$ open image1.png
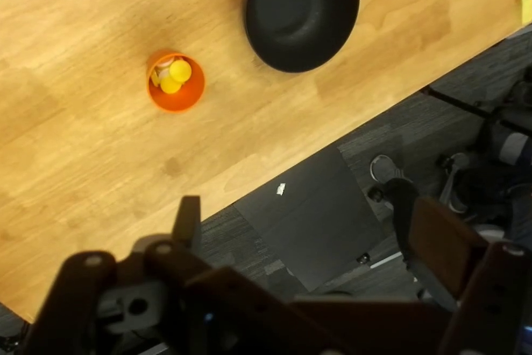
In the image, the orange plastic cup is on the left.
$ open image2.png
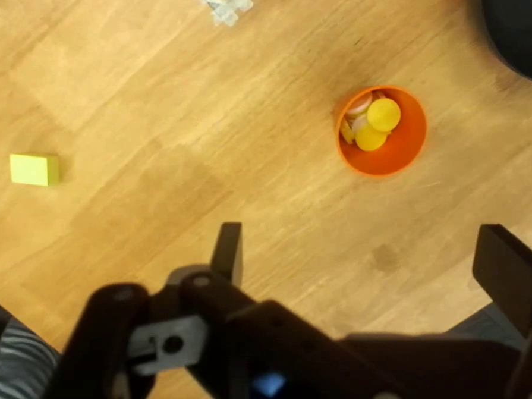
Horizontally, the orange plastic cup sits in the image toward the right.
